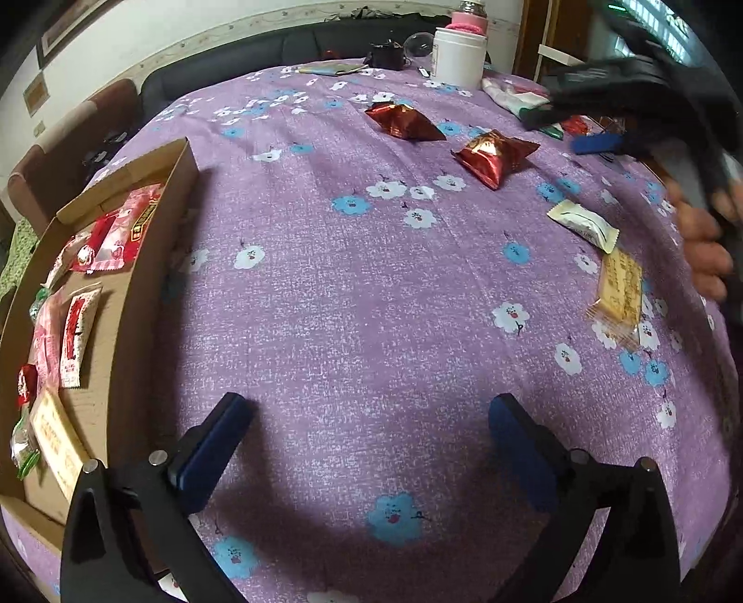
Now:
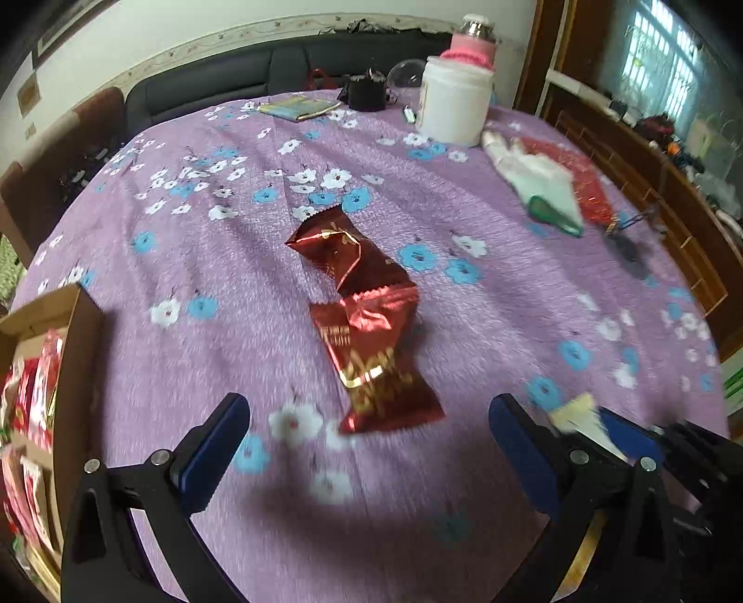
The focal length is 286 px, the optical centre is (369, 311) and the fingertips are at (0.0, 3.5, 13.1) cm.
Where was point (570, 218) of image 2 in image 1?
[554, 128]
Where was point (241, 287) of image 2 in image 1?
[332, 138]
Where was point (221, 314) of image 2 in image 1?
[317, 150]
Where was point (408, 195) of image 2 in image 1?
[435, 106]
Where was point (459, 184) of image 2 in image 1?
[469, 101]
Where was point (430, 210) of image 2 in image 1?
[451, 113]
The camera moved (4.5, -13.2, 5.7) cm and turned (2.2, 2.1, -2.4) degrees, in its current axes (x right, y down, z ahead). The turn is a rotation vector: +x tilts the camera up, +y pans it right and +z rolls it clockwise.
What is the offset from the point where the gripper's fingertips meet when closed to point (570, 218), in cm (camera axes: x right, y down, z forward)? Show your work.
Match in image 1: (554, 128)
Lens distortion: too large to triangulate
Estimated depth ~ 21.4 cm
Right of the camera ~ 19.4 cm
Down from the camera ~ -9.0 cm
From the fingertips = (right, down, depth) - fingertips = (19.4, -9.0, 21.4) - (0.0, 3.5, 13.1) = (19.4, -12.5, 8.3) cm
Between the fingers? no
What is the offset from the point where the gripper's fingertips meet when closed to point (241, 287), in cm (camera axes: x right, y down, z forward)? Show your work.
Match in image 1: (332, 138)
Lens distortion: too large to triangulate
Estimated depth ~ 16.7 cm
Right of the camera ~ -8.0 cm
Down from the camera ~ -1.5 cm
From the fingertips = (right, down, depth) - fingertips = (-8.0, -1.5, 16.7) - (0.0, 3.5, 13.1) = (-8.0, -5.0, 3.6) cm
Between the fingers? no
